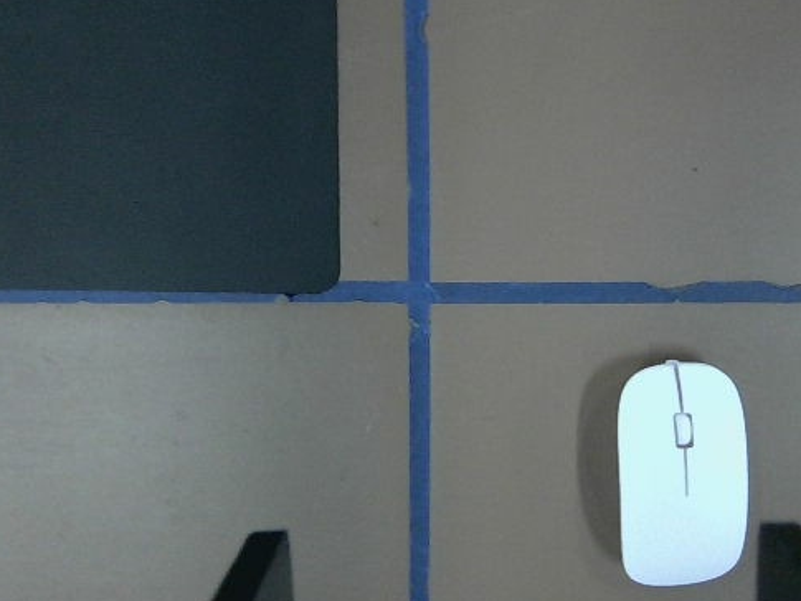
If you measured the mouse at (681, 416) with a tape, what would you get along its longest side? I need it in cm. ~10.7 cm
Where along the depth axis is the mouse at (681, 416), counting from the camera? I need it in cm. ~33.9 cm
Jaw opening for the mouse at (681, 416)? I need it in cm. ~5.7 cm
